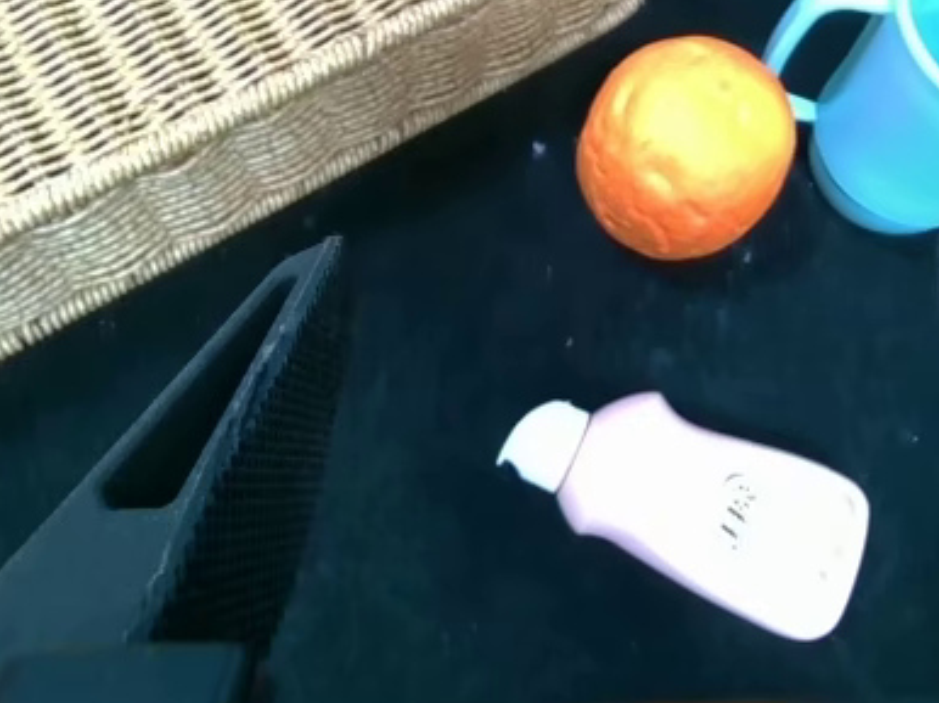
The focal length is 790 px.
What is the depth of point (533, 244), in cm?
29.6
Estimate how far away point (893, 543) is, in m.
0.27
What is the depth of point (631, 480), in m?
0.24
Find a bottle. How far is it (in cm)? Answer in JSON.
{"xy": [738, 516], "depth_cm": 24.2}
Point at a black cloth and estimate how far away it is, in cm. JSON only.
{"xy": [463, 609], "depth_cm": 25.1}
